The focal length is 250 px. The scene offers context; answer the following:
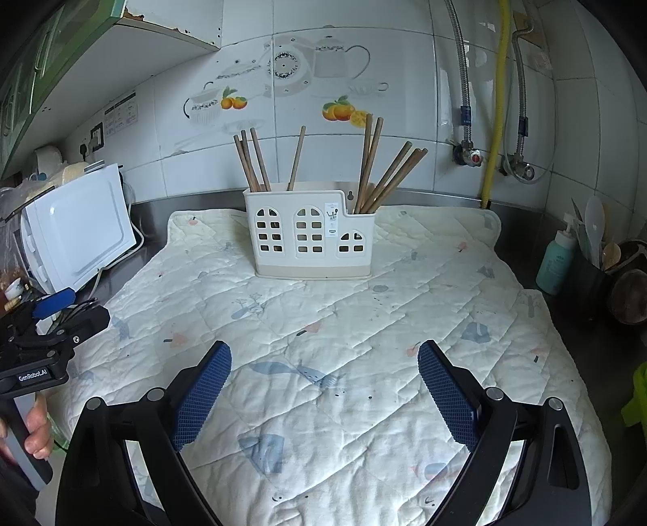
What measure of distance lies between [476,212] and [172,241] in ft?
2.34

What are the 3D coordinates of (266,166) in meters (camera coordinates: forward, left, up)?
(0.493, 0.121, 0.236)

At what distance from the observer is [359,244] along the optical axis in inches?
14.55

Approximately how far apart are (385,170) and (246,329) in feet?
1.30

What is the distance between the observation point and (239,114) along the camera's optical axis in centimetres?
43.3

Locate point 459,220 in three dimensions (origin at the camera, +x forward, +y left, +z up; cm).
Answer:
(45.4, -28.5, 11.5)

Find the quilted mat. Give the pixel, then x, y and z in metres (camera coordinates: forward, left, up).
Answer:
[364, 324], at (0.306, -0.053, -0.061)

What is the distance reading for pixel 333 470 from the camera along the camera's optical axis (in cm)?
15.5

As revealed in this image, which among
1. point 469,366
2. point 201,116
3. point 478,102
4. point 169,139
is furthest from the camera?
point 169,139

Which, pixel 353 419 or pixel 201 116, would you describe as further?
pixel 201 116

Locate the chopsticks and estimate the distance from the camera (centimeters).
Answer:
(370,156), 28.5 centimeters

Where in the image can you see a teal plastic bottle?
(556,261)

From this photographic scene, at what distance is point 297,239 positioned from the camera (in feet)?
1.20

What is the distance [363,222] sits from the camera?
1.151 ft

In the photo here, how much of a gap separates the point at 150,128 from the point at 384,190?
61.7 centimetres

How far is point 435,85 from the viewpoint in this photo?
13.68 inches

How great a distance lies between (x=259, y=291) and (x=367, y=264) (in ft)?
0.57

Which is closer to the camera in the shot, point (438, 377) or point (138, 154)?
point (438, 377)

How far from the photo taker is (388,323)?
0.30 meters

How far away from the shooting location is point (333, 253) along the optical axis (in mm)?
375

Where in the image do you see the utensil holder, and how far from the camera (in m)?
(307,239), 0.364 m
